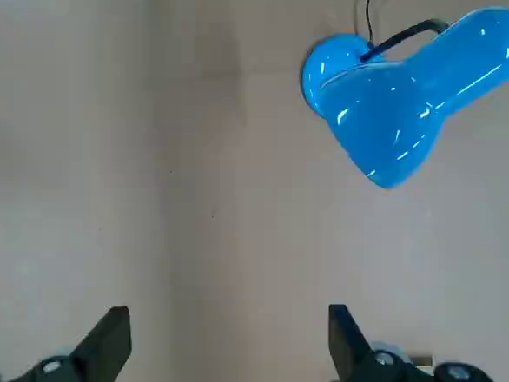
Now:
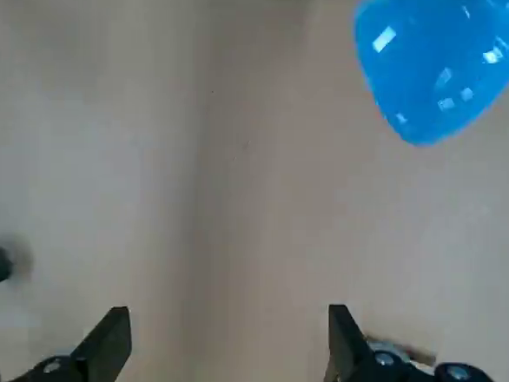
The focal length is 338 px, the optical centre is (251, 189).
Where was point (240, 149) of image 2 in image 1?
[211, 219]
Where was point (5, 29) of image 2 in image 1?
out of view
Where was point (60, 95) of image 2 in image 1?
[10, 209]
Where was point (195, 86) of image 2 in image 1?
[154, 171]
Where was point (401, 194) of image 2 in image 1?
[363, 222]
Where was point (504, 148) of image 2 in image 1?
[428, 164]
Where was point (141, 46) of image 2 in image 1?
[92, 145]
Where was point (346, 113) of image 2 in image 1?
[298, 164]
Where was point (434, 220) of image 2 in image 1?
[395, 236]
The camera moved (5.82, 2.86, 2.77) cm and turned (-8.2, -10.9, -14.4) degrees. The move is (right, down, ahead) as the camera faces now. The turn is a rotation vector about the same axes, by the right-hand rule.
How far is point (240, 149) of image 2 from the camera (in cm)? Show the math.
Same point in image 1: (211, 219)
Lens distortion: small
Without the rotation = (211, 219) rotated by (8.2, 10.9, 14.4) degrees = (275, 168)
Disparity in x = 275 - 240 = 35 px
Pixels from centre = 275 - 251 = 24 px
Depth = (focal length · move right - pixels from centre · move ahead) / disparity = (338 · 5.82 - 24 · 2.77) / 35 = (1967.16 - 66.48) / 35 = 1900.68 / 35 = 54.3 cm
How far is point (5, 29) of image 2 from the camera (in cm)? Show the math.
Same point in image 1: out of view, so can't triangulate
Depth ≈ 57.4 cm
